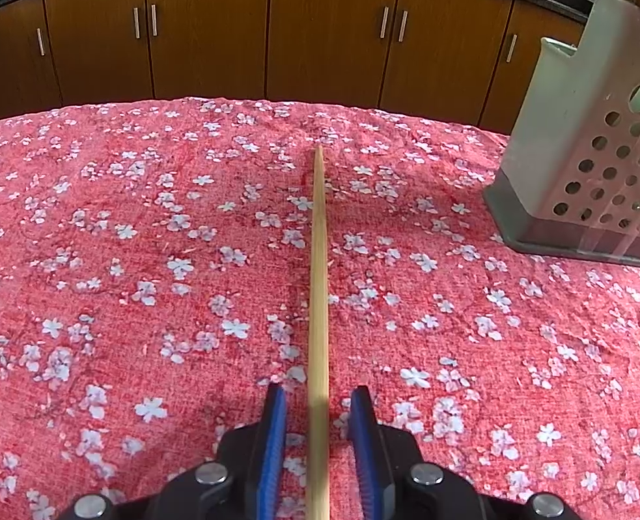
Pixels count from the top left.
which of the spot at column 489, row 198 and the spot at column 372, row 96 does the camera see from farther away the spot at column 372, row 96
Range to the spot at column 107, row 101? 1198 mm
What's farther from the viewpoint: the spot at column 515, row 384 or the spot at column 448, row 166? the spot at column 448, row 166
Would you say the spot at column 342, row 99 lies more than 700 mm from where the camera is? yes
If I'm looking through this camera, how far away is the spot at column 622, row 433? 125 mm
